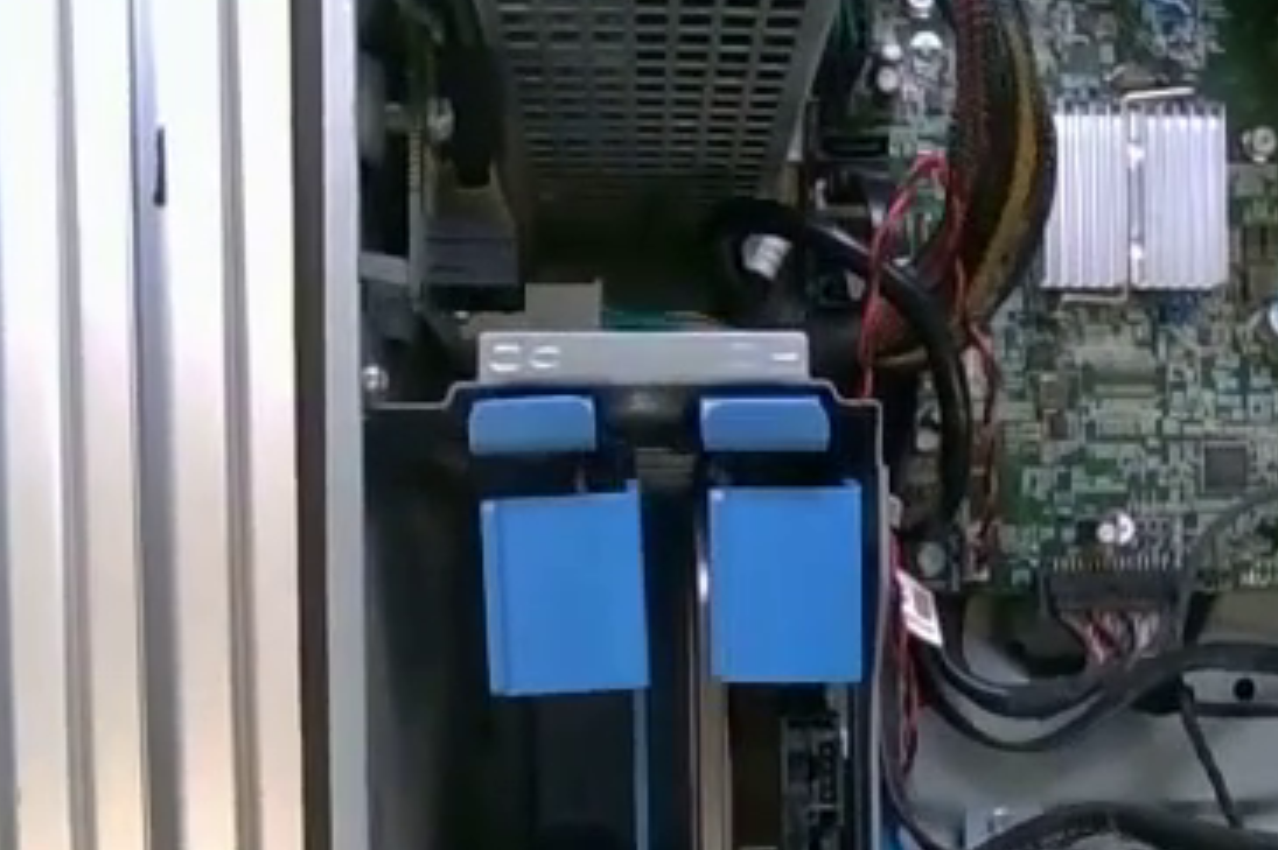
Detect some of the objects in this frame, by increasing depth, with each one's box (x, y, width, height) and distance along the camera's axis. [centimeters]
black cable bundle: [711, 199, 262, 322]; 25.1 cm
silver heat sink: [1043, 101, 189, 193]; 32.1 cm

